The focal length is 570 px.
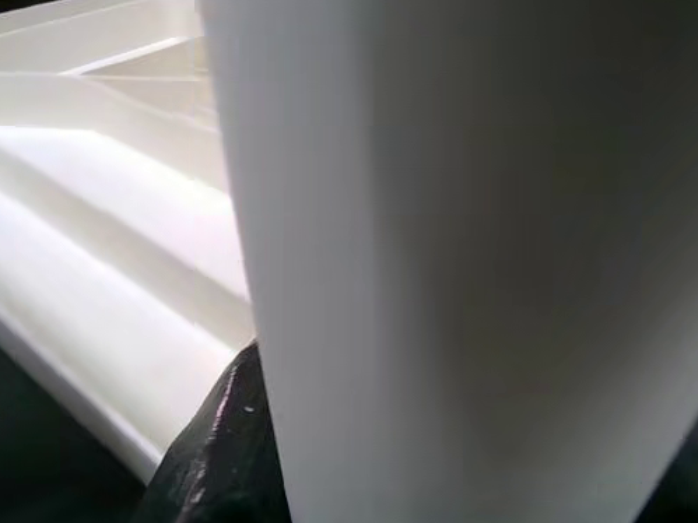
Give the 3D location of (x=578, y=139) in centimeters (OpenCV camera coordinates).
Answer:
(1.8, -1.0, 4.4)

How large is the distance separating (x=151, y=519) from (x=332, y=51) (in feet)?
0.155

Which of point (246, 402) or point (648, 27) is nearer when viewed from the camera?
point (648, 27)

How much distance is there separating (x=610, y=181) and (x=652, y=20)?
0.012 meters

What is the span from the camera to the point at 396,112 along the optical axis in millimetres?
46

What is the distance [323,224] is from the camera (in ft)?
0.177

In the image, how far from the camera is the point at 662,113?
0.138 feet

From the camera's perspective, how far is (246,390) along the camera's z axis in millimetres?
66

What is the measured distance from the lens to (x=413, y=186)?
0.158 ft

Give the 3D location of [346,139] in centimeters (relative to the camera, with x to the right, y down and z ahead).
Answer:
(0.0, -1.1, 4.9)

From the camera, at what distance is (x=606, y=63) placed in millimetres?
41

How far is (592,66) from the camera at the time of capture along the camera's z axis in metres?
0.041

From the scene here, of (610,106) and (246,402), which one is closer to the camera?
(610,106)

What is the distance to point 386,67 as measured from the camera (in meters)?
0.045

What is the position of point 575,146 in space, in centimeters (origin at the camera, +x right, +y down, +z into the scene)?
(1.8, -0.9, 4.4)

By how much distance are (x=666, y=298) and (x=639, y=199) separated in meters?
0.011

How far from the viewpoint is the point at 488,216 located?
0.155 ft

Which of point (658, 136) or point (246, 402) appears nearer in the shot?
point (658, 136)
